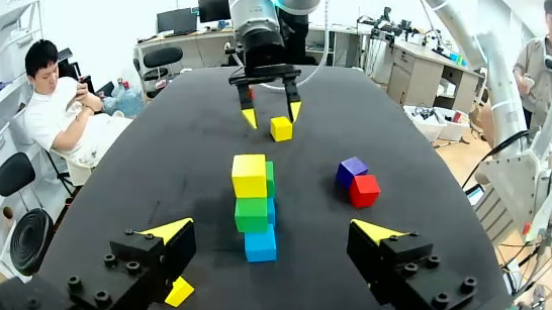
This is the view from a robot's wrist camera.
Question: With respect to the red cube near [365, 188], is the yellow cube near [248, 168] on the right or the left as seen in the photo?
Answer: left

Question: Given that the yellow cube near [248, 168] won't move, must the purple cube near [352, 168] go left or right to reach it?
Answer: left

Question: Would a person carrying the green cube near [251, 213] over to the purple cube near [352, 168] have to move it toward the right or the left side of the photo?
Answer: right

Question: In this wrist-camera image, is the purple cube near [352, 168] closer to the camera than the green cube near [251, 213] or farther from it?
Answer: farther

